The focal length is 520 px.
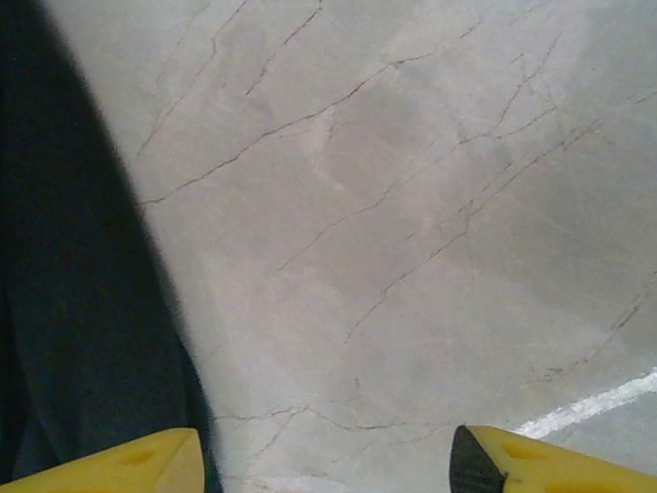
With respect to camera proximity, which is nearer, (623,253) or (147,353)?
(623,253)

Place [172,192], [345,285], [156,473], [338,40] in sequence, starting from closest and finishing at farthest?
[156,473]
[338,40]
[345,285]
[172,192]

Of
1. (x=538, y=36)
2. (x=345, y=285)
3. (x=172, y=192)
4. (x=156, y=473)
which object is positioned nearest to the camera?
(x=156, y=473)

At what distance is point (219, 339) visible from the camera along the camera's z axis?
0.587 ft

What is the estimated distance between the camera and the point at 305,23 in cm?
12.8

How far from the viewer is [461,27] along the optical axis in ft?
0.363

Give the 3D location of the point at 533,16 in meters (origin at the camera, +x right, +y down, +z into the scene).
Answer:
(0.040, -0.045, 0.104)

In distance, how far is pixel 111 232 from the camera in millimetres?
178

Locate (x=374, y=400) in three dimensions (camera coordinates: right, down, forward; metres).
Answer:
(0.013, 0.046, 0.154)

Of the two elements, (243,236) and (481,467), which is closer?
(481,467)

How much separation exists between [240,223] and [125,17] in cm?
7.0

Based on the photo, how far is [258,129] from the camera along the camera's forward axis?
144 mm

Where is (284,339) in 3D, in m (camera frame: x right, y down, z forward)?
(-0.014, 0.030, 0.164)

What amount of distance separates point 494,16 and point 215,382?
146 mm

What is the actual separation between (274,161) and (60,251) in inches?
3.52

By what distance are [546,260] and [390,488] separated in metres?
0.090

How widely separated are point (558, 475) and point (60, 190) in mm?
169

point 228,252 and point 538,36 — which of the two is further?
point 228,252

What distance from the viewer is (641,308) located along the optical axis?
11.0 cm

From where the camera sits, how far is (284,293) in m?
0.158

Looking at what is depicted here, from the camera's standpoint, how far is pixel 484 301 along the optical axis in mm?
127

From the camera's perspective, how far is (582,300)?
4.56 inches

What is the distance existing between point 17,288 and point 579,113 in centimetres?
18.5
